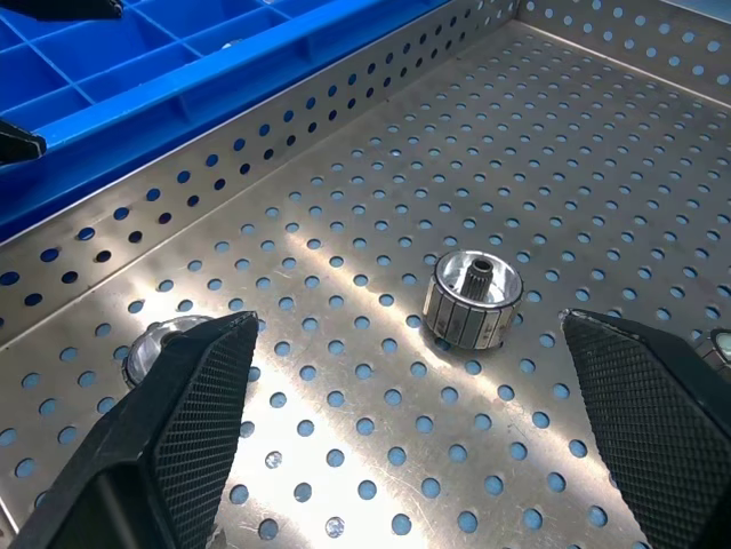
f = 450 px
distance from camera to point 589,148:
29.7 cm
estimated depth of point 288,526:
16.1 cm
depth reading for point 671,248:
24.6 cm
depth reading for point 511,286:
19.2 cm
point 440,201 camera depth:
26.5 cm
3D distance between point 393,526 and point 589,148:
26.2 cm
